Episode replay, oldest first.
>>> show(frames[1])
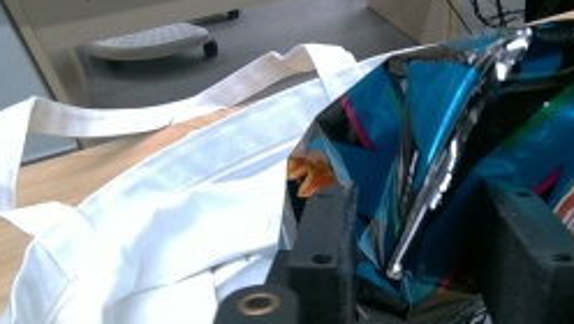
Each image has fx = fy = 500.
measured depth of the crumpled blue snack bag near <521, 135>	10.3 centimetres
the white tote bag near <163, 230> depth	27.6 centimetres
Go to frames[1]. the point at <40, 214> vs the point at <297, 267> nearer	the point at <297, 267>
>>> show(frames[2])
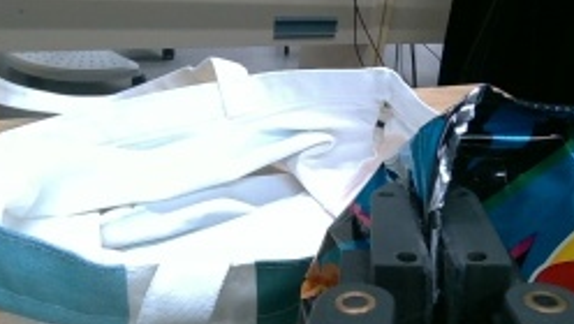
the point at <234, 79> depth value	40.2 centimetres
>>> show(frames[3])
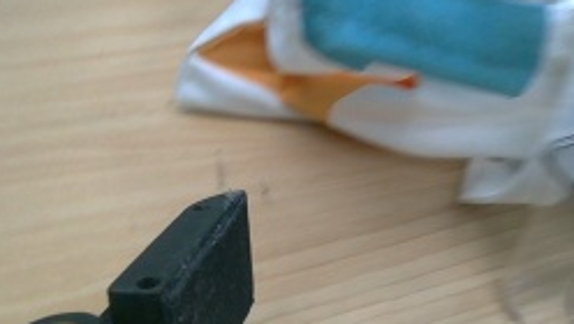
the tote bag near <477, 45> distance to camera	16.5 centimetres
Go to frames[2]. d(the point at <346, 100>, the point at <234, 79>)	8.8 centimetres
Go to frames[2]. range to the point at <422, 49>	190.4 centimetres
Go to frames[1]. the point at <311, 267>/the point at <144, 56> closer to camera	the point at <311, 267>
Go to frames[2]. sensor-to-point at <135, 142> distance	38.7 centimetres
